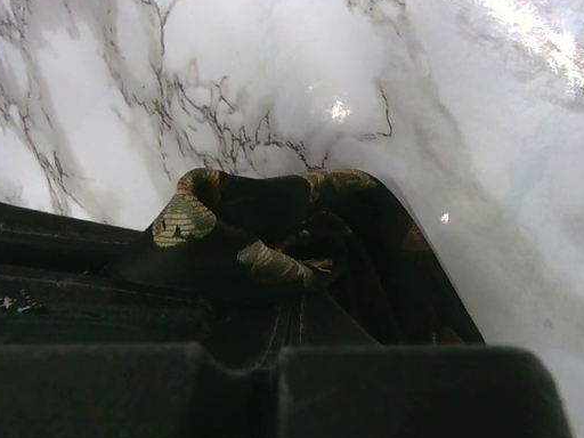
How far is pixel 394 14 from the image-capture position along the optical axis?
0.415 ft

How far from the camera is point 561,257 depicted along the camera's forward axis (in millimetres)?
110

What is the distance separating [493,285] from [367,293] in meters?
0.04

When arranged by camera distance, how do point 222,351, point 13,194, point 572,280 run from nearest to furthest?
1. point 222,351
2. point 572,280
3. point 13,194

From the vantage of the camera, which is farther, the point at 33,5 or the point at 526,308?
the point at 33,5

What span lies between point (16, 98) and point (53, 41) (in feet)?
0.17

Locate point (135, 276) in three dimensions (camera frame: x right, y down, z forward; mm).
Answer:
(-29, 11, 85)

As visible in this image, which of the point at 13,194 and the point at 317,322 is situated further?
the point at 13,194

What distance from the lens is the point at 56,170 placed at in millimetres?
250

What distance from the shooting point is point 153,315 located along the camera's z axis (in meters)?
0.09

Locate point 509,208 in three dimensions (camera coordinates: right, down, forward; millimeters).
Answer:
(58, -3, 116)

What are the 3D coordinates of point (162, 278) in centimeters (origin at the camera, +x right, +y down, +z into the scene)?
(-2.4, 1.1, 8.5)

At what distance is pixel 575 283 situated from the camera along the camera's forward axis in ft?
0.36

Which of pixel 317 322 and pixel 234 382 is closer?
pixel 234 382

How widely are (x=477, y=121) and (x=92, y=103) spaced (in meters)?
0.18

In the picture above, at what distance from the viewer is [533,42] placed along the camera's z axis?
107mm

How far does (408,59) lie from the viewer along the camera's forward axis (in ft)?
0.41

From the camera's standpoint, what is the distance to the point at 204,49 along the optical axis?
172 mm

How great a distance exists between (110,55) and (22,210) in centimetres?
14.7

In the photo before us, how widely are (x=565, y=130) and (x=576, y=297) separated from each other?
0.04 meters

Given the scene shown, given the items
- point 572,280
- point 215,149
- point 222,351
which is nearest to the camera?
point 222,351

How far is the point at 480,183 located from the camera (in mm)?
120
